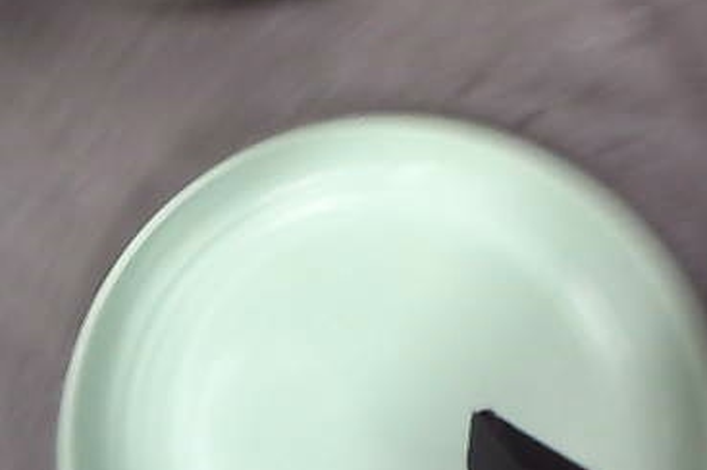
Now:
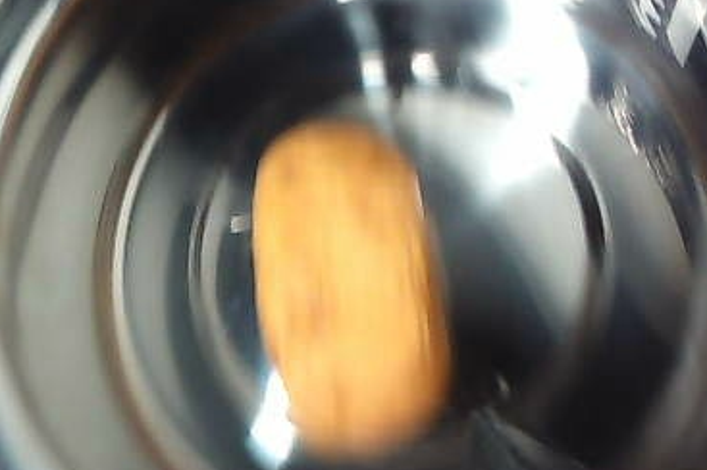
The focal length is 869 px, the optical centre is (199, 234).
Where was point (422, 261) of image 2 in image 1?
out of view
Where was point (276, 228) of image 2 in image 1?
out of view
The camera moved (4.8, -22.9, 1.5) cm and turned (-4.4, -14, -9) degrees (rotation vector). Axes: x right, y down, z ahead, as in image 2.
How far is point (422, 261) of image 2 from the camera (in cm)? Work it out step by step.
Match in image 1: out of view, so can't triangulate
Depth ≈ 23.6 cm
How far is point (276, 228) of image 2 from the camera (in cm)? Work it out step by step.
Match in image 1: out of view, so can't triangulate
Depth ≈ 24.5 cm
